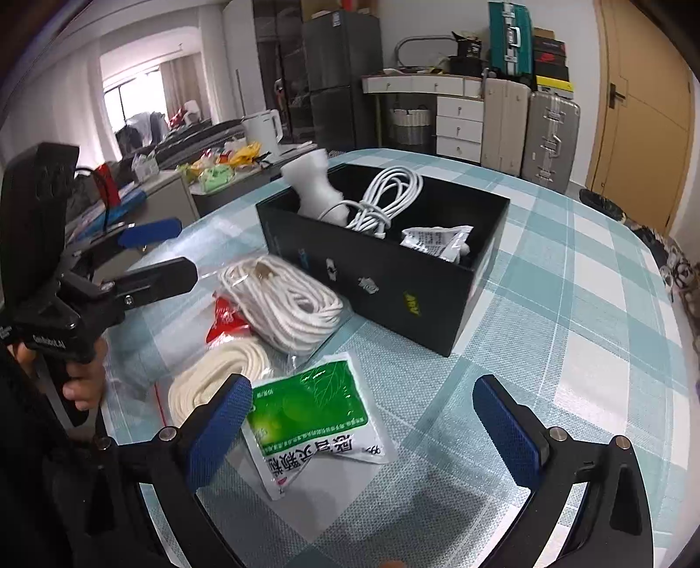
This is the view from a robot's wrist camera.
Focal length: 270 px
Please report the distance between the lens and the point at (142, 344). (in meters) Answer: 0.192
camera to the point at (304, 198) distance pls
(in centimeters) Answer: 21.2
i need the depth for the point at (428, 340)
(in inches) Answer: 6.8
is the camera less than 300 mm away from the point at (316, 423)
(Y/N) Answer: Y
